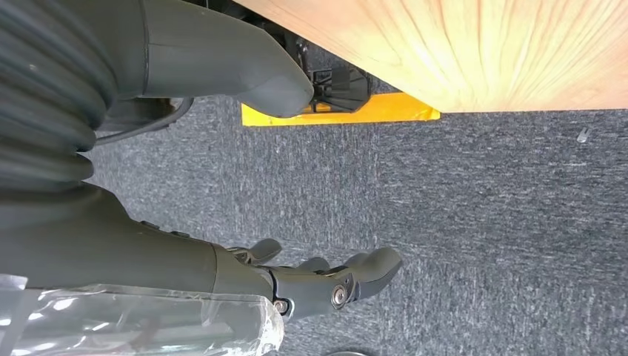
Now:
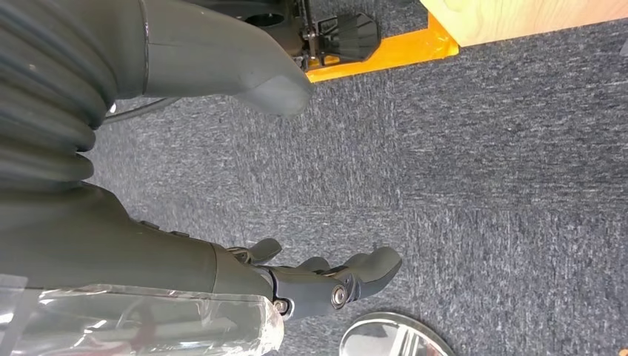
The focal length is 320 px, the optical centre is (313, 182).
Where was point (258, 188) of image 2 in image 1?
[241, 217]
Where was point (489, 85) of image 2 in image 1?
[465, 150]
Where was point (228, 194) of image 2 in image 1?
[210, 220]
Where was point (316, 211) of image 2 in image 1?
[295, 246]
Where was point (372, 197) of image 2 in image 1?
[350, 240]
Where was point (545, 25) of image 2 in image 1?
[516, 105]
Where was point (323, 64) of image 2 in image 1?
[314, 110]
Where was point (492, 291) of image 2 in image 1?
[456, 341]
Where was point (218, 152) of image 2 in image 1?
[204, 178]
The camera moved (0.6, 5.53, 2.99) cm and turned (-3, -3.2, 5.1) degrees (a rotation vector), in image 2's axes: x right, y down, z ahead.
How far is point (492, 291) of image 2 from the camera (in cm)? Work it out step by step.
In image 1: (456, 341)
Lens distortion: small
With the camera's turn undone = (456, 341) rotated by (3, 3.2, -5.1) degrees = (487, 311)
Disparity in y = 311 - 291 = 20 px
Pixels from centre = 311 - 182 = 129 px
Depth = (focal length * move down - pixels from centre * move ahead) / disparity = (320 * 5.53 - 129 * 2.99) / 20 = (1769.6 - 385.71) / 20 = 1383.89 / 20 = 69.2 cm
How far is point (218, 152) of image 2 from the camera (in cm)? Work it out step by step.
In image 1: (204, 178)
Lens distortion: small
With the camera's turn undone = (204, 178) rotated by (3, 3.2, -5.1) degrees = (223, 170)
Disparity in y = 170 - 152 = 18 px
Pixels from centre = 170 - 182 = -12 px
Depth = (focal length * move down - pixels from centre * move ahead) / disparity = (320 * 5.53 - (-12) * 2.99) / 18 = (1769.6 - (-35.88)) / 18 = 1805.48 / 18 = 100.3 cm
